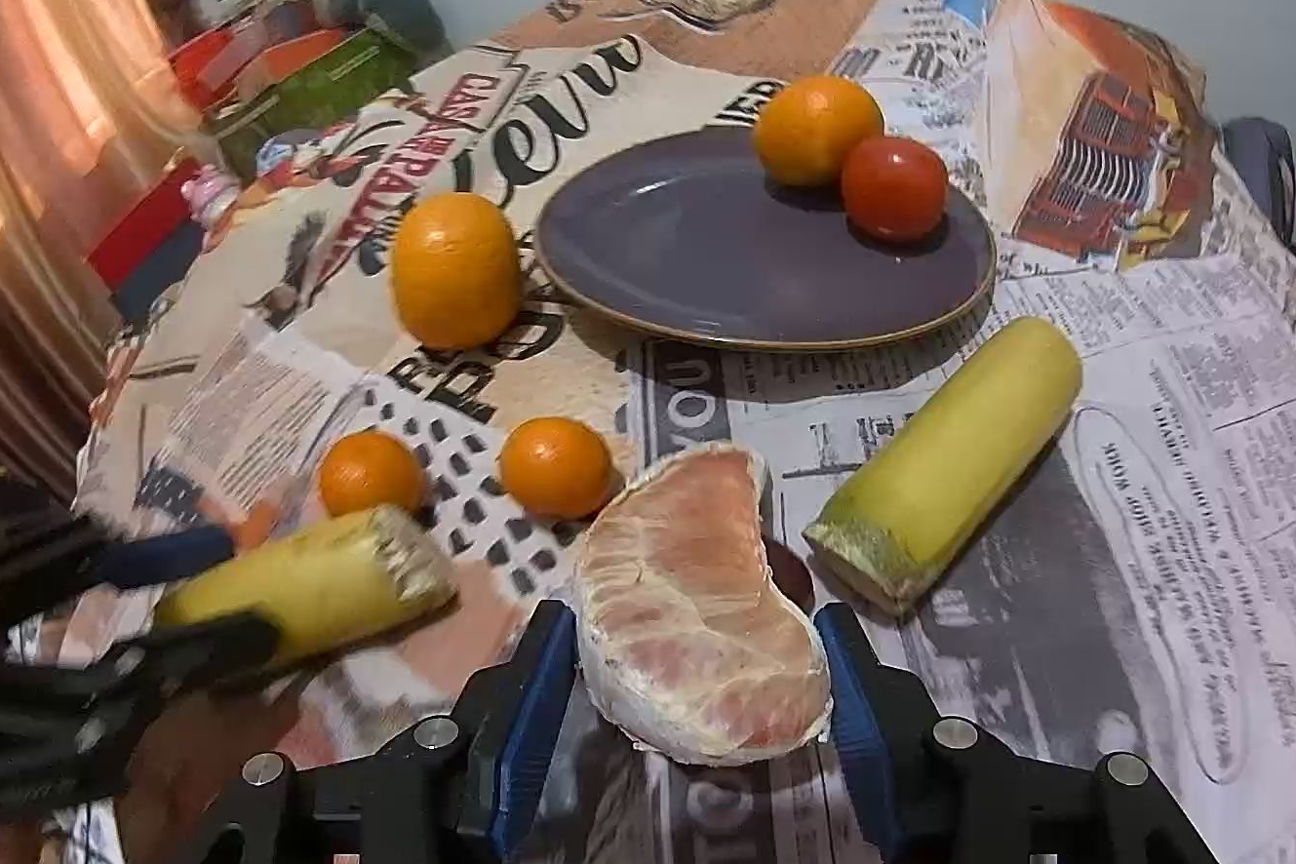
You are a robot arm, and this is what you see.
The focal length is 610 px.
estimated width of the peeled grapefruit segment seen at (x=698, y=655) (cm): 4.1
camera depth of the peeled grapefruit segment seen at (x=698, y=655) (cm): 10.6
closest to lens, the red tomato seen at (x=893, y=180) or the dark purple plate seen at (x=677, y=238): red tomato
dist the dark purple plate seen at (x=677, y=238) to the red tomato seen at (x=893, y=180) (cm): 9.7
